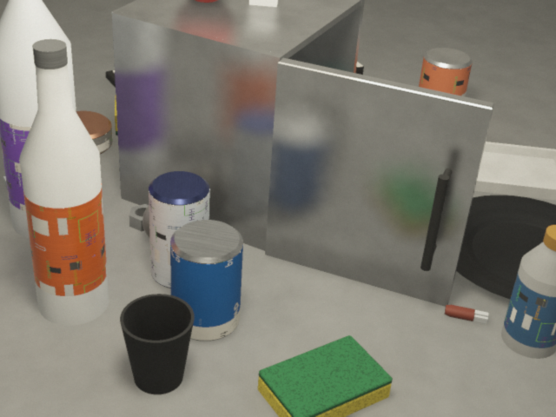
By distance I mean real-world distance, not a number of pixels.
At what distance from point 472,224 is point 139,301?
477 mm

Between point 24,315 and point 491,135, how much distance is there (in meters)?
0.771

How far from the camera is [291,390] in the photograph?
31.06 inches

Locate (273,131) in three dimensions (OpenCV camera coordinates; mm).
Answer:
(-5, -84, 912)

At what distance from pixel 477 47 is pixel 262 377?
101.7cm

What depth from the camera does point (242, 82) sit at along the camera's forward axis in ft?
2.992

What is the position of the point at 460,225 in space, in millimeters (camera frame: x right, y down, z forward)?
(193, 18, 884)

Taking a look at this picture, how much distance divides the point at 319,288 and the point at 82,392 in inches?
11.68

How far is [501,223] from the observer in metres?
1.091

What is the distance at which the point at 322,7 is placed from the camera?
1011 millimetres

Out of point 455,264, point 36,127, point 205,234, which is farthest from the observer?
point 455,264

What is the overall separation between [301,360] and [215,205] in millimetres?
268

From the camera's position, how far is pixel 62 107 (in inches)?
30.26

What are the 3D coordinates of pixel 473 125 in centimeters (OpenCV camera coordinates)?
(19.2, -8.2, 82.2)

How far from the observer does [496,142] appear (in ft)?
4.104

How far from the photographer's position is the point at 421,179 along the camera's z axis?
87.3 centimetres

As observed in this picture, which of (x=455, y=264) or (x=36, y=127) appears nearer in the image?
(x=36, y=127)

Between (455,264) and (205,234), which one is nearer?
(205,234)

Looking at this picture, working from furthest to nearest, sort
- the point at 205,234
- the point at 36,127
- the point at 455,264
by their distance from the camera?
the point at 455,264 > the point at 205,234 > the point at 36,127

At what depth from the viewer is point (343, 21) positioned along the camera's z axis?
1071mm

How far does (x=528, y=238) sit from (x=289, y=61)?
1.356 feet

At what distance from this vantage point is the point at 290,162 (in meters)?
0.923
